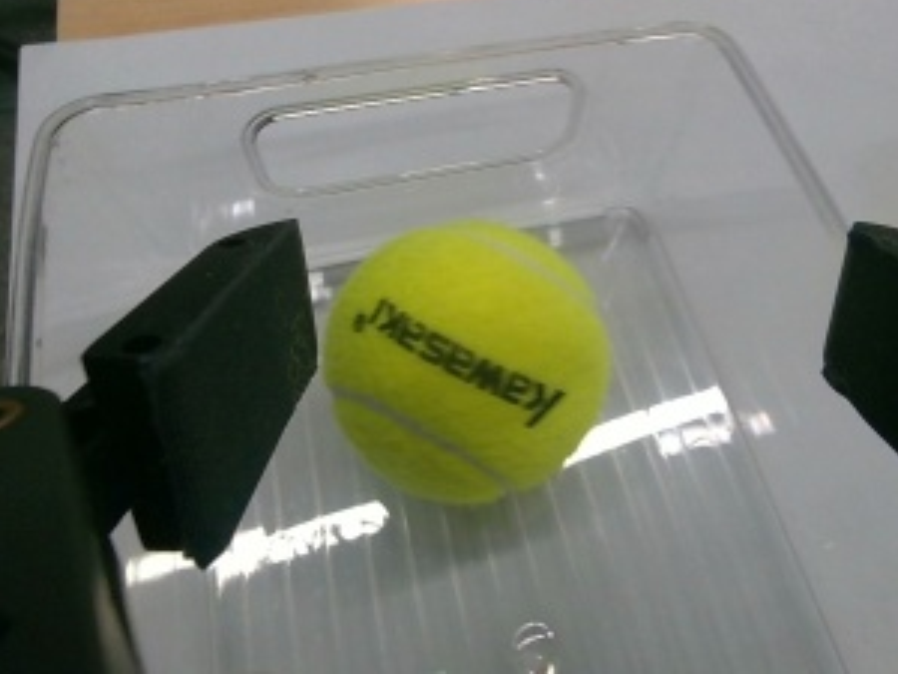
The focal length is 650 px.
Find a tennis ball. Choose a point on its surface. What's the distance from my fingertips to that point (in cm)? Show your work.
Where the fingertips would meet: at (558, 286), depth ≈ 10.8 cm
Tennis ball: at (465, 351), depth ≈ 13.3 cm
Ahead = object depth - fingertip depth = 13.3 - 10.8 = 2.5 cm
Right of the fingertips ≈ -1.8 cm
Down from the fingertips ≈ 1.2 cm
Total distance = √(ahead² + right² + down²) = √(2.5² + (-1.8)² + 1.2²) = 3.3 cm
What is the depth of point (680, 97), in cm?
18.5
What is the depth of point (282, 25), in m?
0.259
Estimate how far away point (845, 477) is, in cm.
19.3
